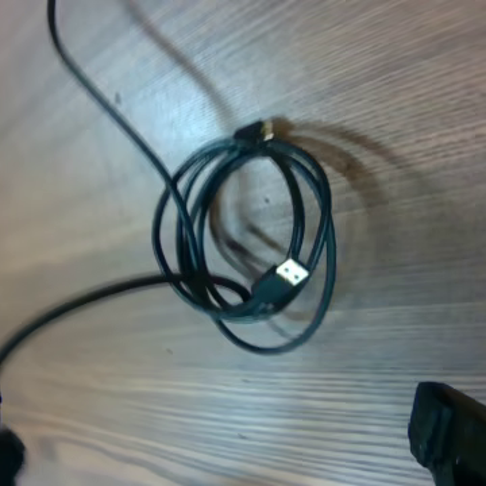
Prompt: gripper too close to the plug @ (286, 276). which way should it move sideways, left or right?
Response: left

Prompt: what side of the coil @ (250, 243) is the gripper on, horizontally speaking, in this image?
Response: left

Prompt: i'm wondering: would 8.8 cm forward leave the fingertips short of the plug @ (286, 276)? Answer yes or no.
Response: yes

